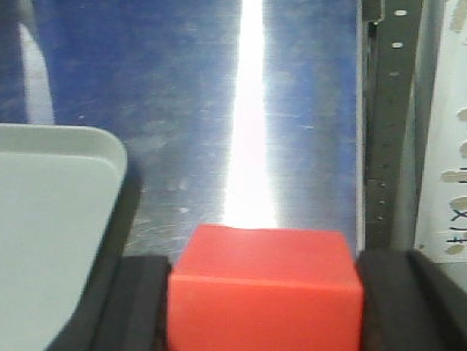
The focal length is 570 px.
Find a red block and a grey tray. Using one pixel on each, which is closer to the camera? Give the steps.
Red block: pixel (266, 301), depth ≈ 9.5 cm
Grey tray: pixel (4, 207), depth ≈ 31.7 cm
Comparison: 9.5 < 31.7
Answer: red block
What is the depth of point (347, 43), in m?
0.376
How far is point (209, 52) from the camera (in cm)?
38.9
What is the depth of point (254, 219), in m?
0.291
